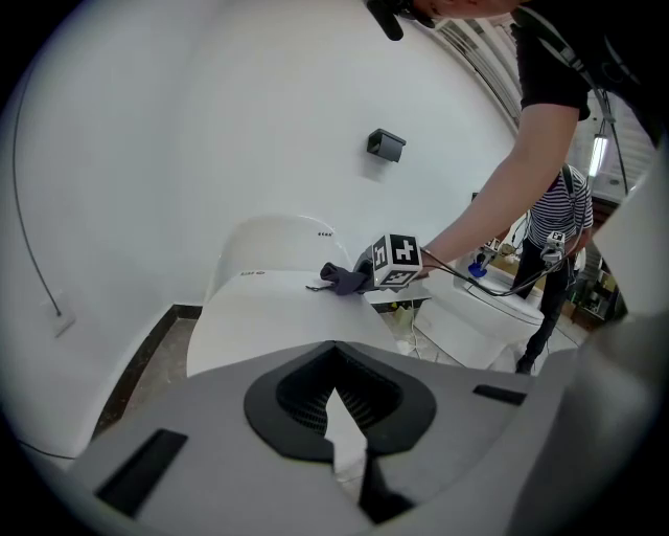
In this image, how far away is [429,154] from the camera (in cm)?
80.8

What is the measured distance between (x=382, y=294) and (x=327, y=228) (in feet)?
2.293

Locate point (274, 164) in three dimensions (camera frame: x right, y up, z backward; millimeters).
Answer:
(-270, 452, -610)

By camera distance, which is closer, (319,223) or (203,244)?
(319,223)

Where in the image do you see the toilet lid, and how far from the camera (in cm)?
[260, 314], 27.2 cm

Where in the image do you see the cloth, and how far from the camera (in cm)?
(341, 277), 34.7 cm

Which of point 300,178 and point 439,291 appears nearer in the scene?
point 300,178

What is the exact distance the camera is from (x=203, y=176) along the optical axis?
1.712 feet

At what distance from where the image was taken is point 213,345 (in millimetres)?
192

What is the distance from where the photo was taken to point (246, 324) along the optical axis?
245mm

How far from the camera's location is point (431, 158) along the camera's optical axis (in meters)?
0.822

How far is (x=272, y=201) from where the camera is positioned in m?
0.669

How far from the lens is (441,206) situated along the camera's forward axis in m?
0.989

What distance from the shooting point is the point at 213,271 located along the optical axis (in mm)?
344

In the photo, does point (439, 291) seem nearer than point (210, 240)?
No

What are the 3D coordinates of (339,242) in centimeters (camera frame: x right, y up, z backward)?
(1.5, 8.1, -53.6)

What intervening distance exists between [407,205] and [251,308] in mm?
982

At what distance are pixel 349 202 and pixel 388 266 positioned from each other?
64.4 centimetres

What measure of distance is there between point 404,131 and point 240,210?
989mm
